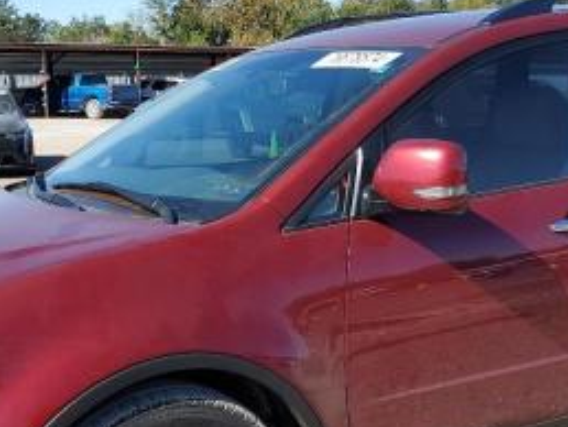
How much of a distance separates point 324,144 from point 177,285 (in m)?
0.67

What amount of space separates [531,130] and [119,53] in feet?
166

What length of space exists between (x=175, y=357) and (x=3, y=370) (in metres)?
0.45

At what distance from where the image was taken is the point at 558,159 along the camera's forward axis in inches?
149

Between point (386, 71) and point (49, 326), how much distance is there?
1.42 meters

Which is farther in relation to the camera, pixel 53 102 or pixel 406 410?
pixel 53 102

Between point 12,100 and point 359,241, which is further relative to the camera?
point 12,100

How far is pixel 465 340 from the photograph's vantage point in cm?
346

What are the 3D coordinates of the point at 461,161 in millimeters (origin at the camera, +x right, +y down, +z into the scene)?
(507, -147, 3218)

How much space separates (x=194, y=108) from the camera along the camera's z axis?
4.18 metres

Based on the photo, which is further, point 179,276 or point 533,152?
point 533,152

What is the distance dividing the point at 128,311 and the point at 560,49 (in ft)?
6.12

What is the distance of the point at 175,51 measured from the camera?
53.0m

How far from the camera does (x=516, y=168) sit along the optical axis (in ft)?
12.1

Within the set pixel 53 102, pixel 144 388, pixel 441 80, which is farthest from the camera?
pixel 53 102

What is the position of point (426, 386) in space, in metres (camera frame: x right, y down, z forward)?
(0.44, 0.53, 3.40)

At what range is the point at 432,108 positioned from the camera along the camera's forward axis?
11.7ft

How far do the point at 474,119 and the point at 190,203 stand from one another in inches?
38.6

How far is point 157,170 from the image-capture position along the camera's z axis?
3823mm

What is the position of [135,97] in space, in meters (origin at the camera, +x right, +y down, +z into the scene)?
(-5.65, -4.37, 43.28)

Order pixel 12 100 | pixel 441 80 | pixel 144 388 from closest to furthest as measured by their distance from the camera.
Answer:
1. pixel 144 388
2. pixel 441 80
3. pixel 12 100

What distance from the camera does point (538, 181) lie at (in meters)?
3.70

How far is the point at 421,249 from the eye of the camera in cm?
338
